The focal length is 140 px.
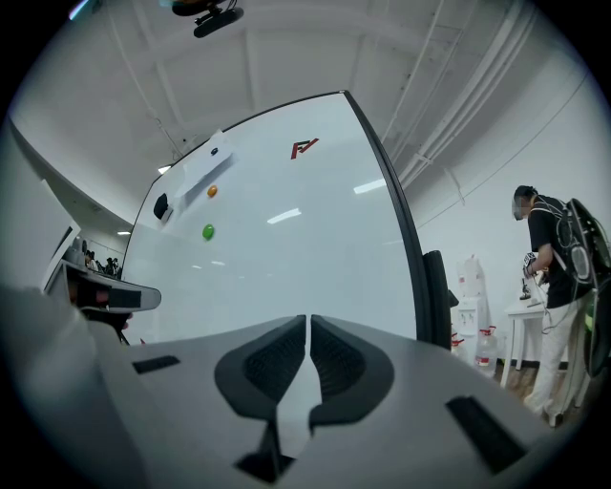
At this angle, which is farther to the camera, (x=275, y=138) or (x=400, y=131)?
(x=400, y=131)

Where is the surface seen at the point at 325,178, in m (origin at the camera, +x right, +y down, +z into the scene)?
(0.027, -0.110, 0.227)

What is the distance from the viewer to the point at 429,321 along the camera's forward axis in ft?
0.402

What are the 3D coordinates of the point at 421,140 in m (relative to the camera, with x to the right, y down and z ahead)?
(2.038, -1.871, 1.869)

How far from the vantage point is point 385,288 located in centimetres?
15.2

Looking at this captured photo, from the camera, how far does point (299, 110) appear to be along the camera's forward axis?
350 mm

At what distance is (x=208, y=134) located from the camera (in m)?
2.100

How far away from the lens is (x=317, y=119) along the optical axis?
0.303 m

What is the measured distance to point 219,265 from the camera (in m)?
0.227

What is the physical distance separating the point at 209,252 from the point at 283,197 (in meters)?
0.174

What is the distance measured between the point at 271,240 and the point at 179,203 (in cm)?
40.2

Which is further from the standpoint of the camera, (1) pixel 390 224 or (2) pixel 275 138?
(2) pixel 275 138

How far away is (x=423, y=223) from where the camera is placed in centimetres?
232.9

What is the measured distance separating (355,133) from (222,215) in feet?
1.064

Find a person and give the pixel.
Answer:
(558, 287)

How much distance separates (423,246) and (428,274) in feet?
9.849

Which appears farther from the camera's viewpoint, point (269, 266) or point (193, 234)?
point (193, 234)

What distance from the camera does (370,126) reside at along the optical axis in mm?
249
